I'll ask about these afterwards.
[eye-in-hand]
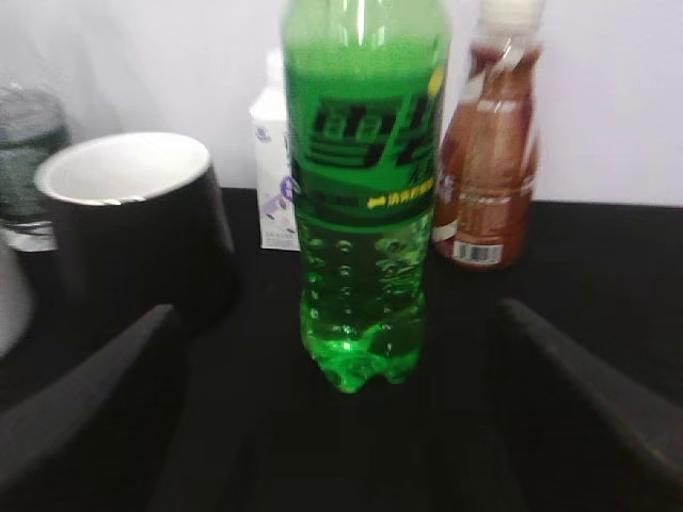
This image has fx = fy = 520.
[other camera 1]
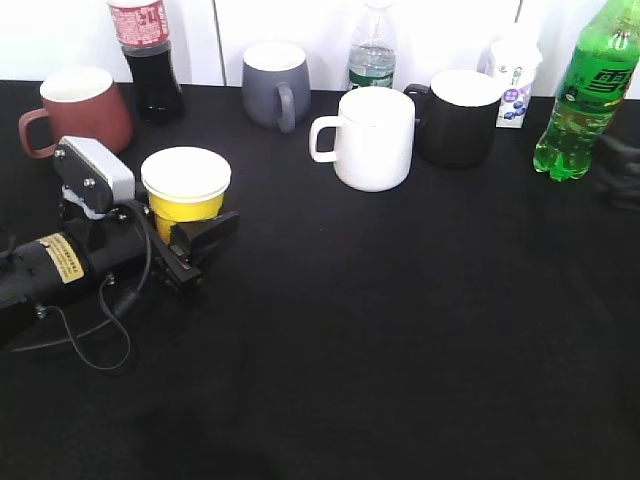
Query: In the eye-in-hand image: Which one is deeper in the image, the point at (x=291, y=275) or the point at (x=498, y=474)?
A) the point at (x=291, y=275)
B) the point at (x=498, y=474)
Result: A
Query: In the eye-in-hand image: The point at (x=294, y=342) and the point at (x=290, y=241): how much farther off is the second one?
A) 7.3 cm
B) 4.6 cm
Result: A
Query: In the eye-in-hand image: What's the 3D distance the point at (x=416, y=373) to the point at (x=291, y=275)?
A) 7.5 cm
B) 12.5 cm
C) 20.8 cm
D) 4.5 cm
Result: B
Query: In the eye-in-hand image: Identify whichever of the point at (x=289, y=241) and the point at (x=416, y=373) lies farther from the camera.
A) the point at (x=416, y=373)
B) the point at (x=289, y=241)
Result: B
